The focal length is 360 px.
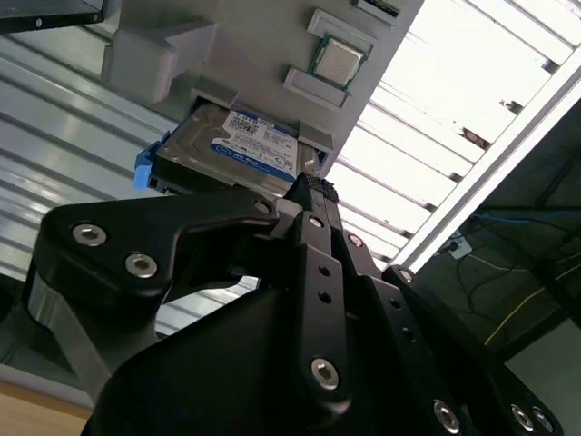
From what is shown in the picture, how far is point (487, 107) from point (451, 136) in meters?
0.039

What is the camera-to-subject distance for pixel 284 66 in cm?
30.5

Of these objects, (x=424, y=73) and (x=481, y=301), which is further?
(x=481, y=301)

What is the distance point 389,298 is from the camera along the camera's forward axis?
0.323ft

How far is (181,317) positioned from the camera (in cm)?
48.1

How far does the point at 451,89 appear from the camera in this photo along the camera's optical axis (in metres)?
0.318

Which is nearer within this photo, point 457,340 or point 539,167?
point 457,340

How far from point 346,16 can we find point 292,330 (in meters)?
0.280

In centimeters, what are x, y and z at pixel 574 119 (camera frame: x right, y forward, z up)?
(89.6, 111.7, 30.1)

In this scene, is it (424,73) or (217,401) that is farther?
(424,73)

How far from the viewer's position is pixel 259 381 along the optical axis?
68mm

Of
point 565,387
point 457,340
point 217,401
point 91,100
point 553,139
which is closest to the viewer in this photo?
point 217,401

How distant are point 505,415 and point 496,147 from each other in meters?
0.324

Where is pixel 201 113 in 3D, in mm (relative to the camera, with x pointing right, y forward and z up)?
(-64, 264, 74)

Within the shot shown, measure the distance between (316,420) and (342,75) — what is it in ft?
0.942

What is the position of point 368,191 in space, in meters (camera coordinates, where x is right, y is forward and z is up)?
(0.082, 0.375, 0.025)

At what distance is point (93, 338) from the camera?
0.067m

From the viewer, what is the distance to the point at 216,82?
1.031 feet

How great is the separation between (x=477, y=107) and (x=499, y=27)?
0.065 metres

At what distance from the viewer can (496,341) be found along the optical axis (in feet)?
5.590

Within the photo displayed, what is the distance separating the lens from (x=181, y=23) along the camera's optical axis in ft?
0.957

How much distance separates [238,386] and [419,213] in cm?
35.5

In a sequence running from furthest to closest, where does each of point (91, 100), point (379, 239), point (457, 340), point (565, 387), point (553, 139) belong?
point (565, 387)
point (553, 139)
point (379, 239)
point (91, 100)
point (457, 340)
